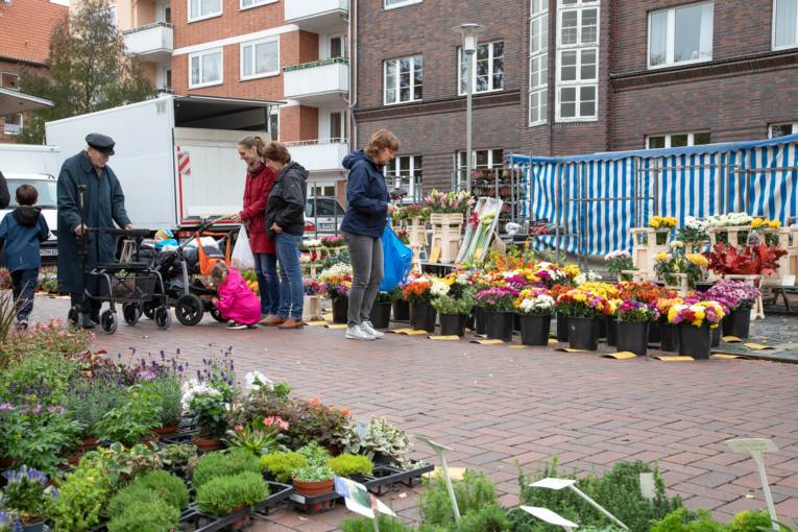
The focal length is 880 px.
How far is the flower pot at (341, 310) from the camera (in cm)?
1125.8
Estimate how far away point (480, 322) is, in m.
10.211
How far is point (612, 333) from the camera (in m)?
9.266
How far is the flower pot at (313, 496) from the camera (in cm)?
387.5
